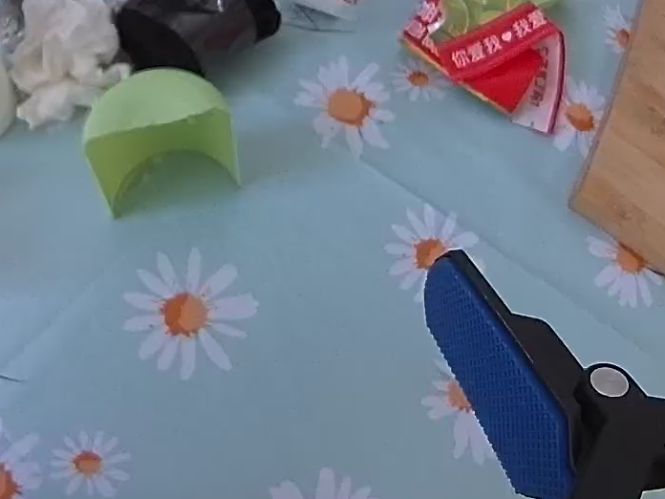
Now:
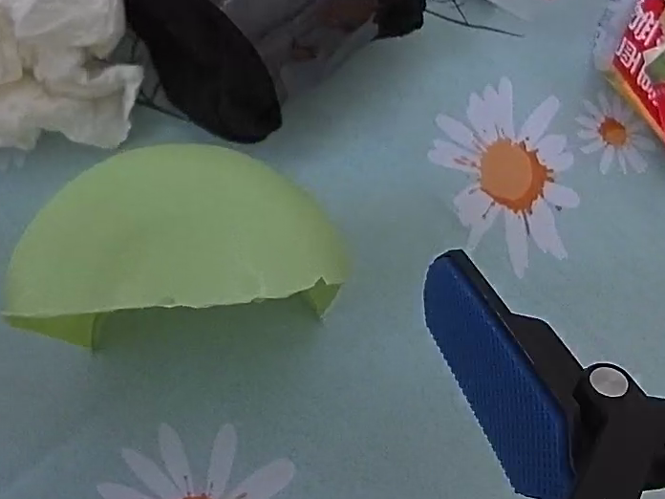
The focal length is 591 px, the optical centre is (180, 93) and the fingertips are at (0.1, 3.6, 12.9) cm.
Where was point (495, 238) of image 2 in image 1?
[339, 140]
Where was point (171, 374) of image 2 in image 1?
[160, 224]
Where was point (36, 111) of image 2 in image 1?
[73, 93]
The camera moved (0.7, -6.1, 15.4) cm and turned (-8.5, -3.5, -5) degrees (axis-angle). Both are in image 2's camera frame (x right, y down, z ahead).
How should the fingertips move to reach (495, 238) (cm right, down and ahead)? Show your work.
Same point in image 1: (339, 140)
Lens distortion: too large to triangulate
Depth ≈ 17.0 cm
Right of the camera ≈ 10.3 cm
Down from the camera ≈ 4.8 cm
From the fingertips = (right, down, depth) - fingertips = (10.3, 4.8, 17.0) - (0.1, 3.6, 12.9) = (10.2, 1.2, 4.1) cm
Would the fingertips close on that exact spot? no
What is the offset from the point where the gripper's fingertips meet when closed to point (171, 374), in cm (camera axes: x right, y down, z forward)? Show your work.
Same point in image 1: (160, 224)
Lens distortion: too large to triangulate
Depth ≈ 16.3 cm
Right of the camera ≈ -0.3 cm
Down from the camera ≈ 8.4 cm
From the fingertips = (right, down, depth) - fingertips = (-0.3, 8.4, 16.3) - (0.1, 3.6, 12.9) = (-0.4, 4.8, 3.4) cm
Would the fingertips close on that exact spot? no
